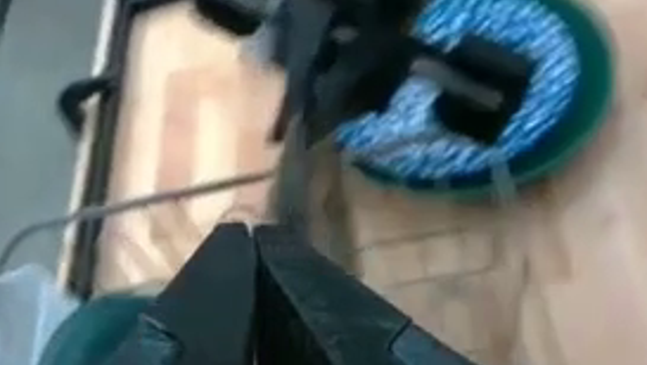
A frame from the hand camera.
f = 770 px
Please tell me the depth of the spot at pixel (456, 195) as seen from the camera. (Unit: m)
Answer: Looks like 0.628 m.
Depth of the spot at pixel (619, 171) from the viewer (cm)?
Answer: Its depth is about 63.6 cm.
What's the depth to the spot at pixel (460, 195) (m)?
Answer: Somewhere near 0.629 m.
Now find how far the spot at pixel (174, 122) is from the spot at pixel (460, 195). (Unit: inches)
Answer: About 12.5 in.
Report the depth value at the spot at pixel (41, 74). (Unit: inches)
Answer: 88.6 in, roughly.
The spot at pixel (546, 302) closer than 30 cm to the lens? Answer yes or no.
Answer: No
